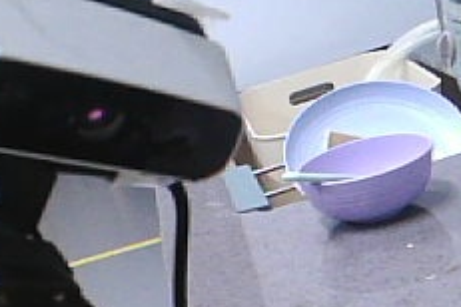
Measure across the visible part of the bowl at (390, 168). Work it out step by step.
True span ~ 12.2 cm
Edge pixels: (303, 193), (430, 167)
Span in pixels = sqrt((430 - 303)**2 + (193 - 167)**2) = 130 px
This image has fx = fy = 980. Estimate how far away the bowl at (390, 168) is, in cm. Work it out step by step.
Distance = focal length * true span / span in pixels = 980 * 12.2 / 130 = 92.0 cm
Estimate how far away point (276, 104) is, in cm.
148.1
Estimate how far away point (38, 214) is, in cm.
22.7
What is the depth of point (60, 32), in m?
0.180
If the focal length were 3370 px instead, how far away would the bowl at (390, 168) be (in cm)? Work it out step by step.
Distance = focal length * true span / span in pixels = 3370 * 12.2 / 130 = 316.3 cm
